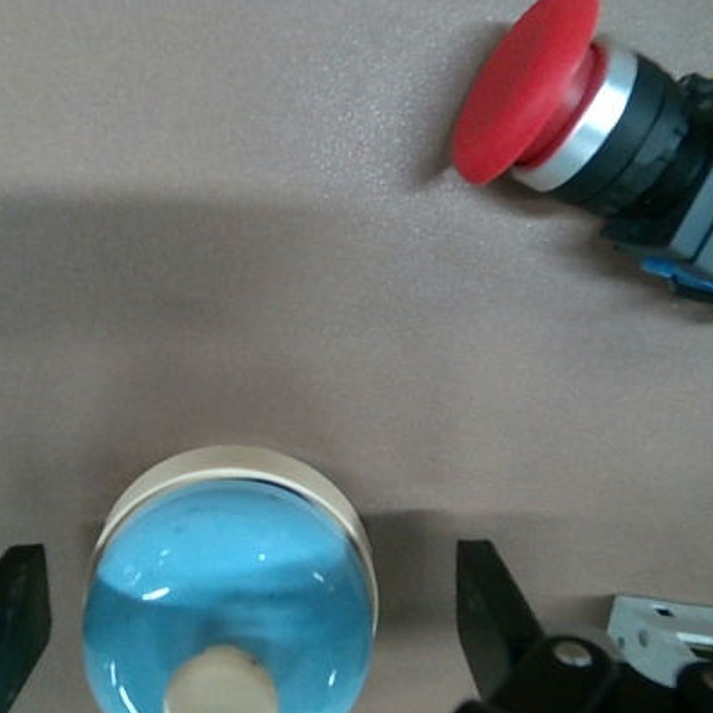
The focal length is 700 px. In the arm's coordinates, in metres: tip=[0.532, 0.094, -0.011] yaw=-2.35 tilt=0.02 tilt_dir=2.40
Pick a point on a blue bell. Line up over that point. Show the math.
Blue bell: pixel (229, 609)
Going straight down, the gripper lands at: (251, 555)
Error right in the picture ≈ -0.001 m
Error up in the picture ≈ 0.010 m, after correcting for the viewing angle (in raw pixels, the point is below the landing spot)
Picture right, in the arm's axes = (cos(yaw), sin(yaw)) = (cos(-2.35), sin(-2.35)) = (-0.703, -0.711)
Picture up, in the arm's axes = (-sin(yaw), cos(yaw)) = (0.711, -0.703)
Move = error right × picture right + error up × picture up = -0.001 × (-0.703, -0.711) + 0.010 × (0.711, -0.703) = (0.008, -0.006) m
Target = tip + move = (0.532, 0.094) + (0.008, -0.006) = (0.540, 0.088) m
Length of the move = √(0.008² + (-0.006)²) = 0.010 m
Lined up to begin with (within 0.02 m)? 0.010 < 0.02, so yes
